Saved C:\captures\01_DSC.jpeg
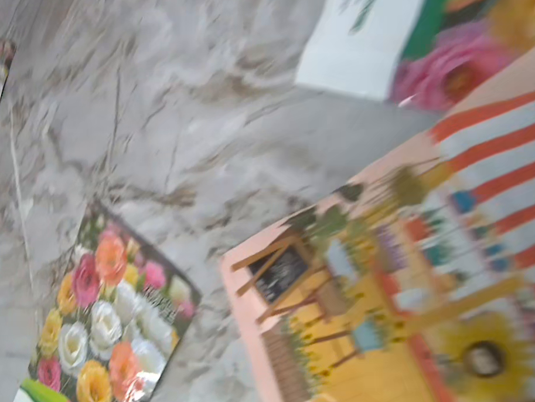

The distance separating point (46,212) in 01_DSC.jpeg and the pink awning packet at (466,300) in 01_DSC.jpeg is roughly 27.8 cm.
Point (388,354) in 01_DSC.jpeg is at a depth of 15.1 cm.
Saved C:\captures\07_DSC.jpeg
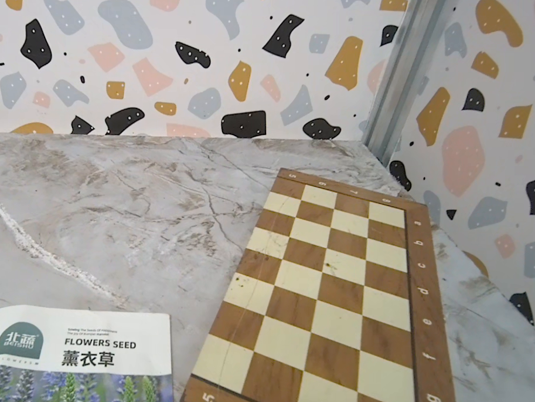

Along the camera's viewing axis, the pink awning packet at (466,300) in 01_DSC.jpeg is 14.6 cm out.
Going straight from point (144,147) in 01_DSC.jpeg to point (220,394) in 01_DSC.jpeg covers 14.4 cm.
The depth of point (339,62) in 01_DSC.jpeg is 19.0 cm.
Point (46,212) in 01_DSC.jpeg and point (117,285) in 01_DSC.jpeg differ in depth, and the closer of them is point (117,285) in 01_DSC.jpeg.
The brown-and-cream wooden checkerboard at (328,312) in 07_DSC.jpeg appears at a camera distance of 23.8 cm.
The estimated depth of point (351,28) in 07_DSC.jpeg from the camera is 49.0 cm.
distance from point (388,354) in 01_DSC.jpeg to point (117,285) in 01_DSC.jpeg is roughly 15.5 cm
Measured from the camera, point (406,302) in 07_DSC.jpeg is 26.1 cm away.
